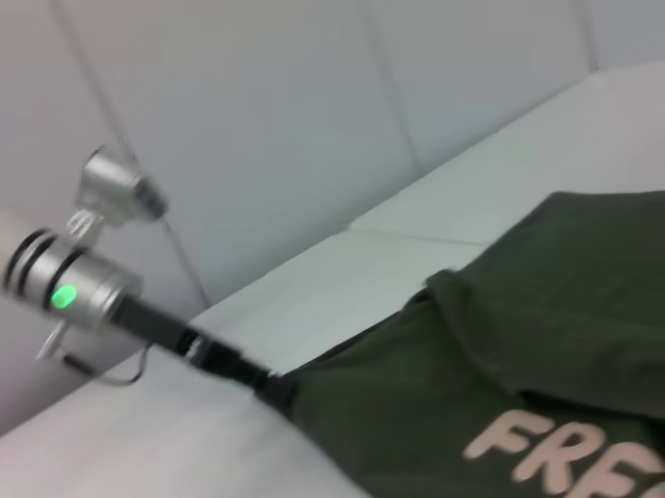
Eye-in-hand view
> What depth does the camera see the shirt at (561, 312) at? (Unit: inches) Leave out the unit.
18.7
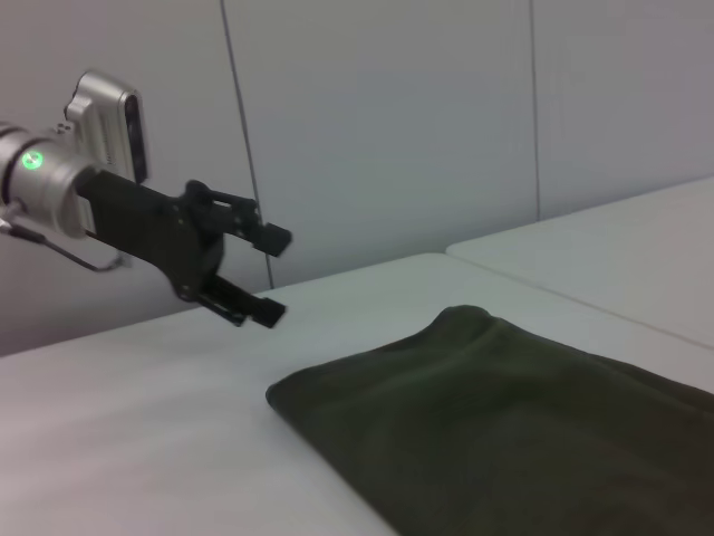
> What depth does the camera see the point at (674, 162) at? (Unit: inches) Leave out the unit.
39.6
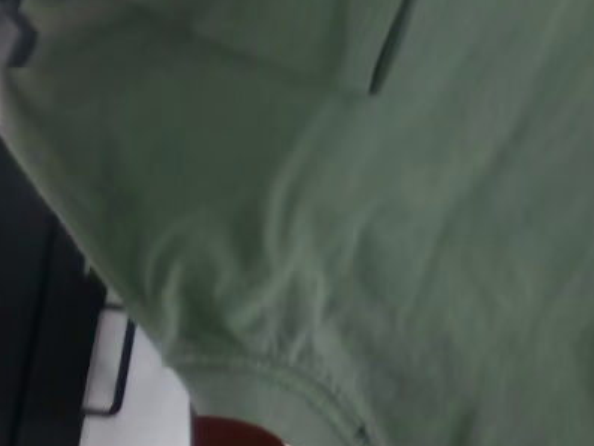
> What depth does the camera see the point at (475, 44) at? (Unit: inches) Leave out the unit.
12.2
